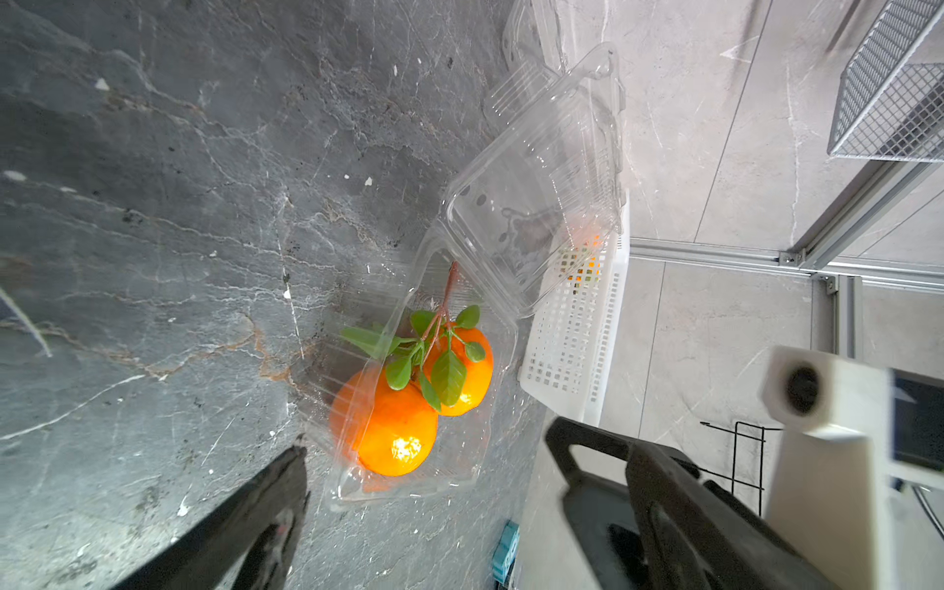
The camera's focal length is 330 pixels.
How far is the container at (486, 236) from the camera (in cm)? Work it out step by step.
Real size ≈ 51.6 cm
Edge pixels: (335, 507), (606, 44)
Apparent size = √((606 - 335)² + (507 - 44)²) = 536 px
Distance = focal length × real size / apparent size = 330 × 51.6 / 536 = 31.8 cm
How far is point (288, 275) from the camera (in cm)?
16.6
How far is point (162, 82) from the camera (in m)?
0.117
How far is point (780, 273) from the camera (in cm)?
65.3
